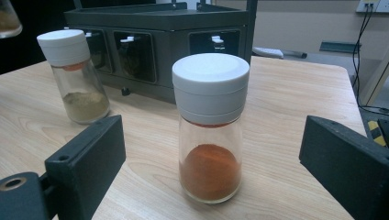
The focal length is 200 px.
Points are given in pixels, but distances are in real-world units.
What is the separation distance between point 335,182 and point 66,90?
30.9 centimetres

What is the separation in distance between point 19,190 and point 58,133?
11.52 inches

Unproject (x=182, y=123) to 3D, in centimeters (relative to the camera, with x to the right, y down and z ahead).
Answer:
(-0.9, 1.0, 15.3)

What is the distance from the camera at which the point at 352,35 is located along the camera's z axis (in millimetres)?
1171

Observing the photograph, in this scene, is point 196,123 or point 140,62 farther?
point 140,62

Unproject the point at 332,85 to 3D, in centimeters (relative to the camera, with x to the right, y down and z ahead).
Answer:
(26.3, -4.7, 37.7)

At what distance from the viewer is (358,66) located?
3.962 feet

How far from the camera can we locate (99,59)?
0.37m

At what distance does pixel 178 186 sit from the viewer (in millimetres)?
205

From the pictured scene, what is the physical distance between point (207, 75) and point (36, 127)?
32.6cm

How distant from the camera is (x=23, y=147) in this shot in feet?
0.90

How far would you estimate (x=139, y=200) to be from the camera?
193 millimetres

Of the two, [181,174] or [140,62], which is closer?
[181,174]

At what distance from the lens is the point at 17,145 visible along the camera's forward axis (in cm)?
27.9

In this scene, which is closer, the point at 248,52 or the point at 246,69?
the point at 246,69

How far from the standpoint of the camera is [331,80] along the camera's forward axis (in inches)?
15.46

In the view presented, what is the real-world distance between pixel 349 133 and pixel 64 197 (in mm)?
101
